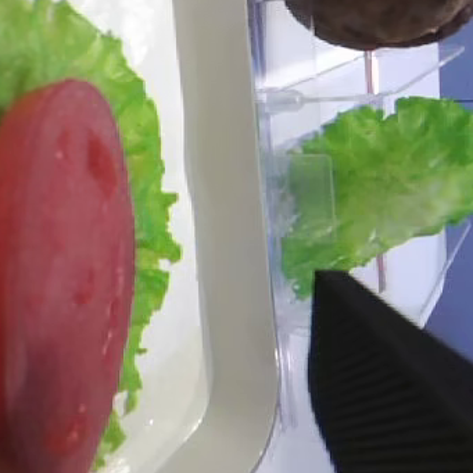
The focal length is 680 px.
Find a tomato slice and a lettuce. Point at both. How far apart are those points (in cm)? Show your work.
Tomato slice: pixel (50, 269), depth ≈ 11.5 cm
Lettuce: pixel (420, 168), depth ≈ 29.5 cm
Gap across the image ≈ 13.3 cm
Depth gap = 29.5 − 11.5 = 18.0 cm
Distance = √(gap across the image² + depth gap²) = √(13.3² + 18.0²) = 22.4 cm
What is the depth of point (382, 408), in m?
0.089
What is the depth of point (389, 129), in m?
0.295
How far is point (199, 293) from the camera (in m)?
0.254
